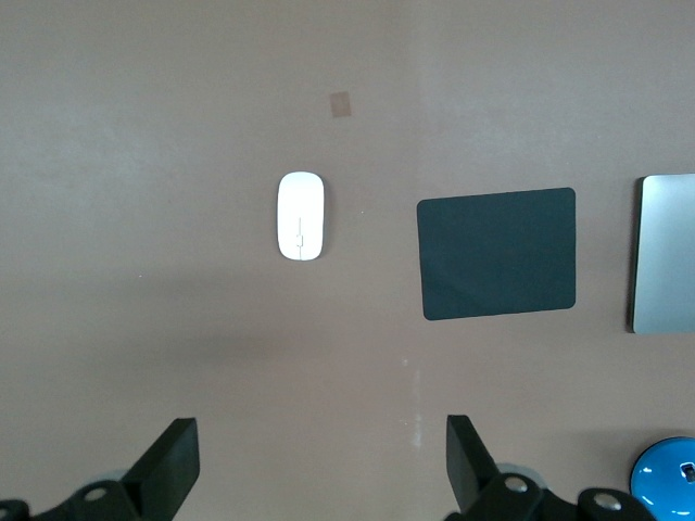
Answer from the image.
| camera depth of the point at [71, 37] | 51.1 cm |
| straight-line distance the point at [390, 290] to the point at [552, 383] | 26.9 cm |
| camera depth of the point at [578, 56] | 51.1 cm |
